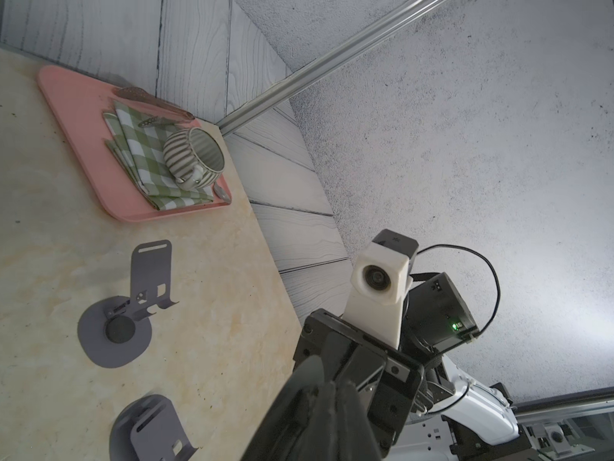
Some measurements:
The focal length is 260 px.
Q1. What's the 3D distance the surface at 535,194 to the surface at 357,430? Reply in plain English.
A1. Looks like 29.1 inches.

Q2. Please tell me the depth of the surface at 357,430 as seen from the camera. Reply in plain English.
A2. Roughly 2.6 inches from the viewpoint.

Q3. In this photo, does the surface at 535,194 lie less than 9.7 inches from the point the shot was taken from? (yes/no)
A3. No

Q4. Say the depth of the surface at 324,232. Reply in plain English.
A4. Close to 29.8 inches.

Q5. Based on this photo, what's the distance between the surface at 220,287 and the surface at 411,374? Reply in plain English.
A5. Best guess: 18.1 inches.

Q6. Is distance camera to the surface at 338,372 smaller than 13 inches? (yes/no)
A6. Yes

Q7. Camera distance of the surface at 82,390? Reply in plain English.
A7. 12.0 inches or so.

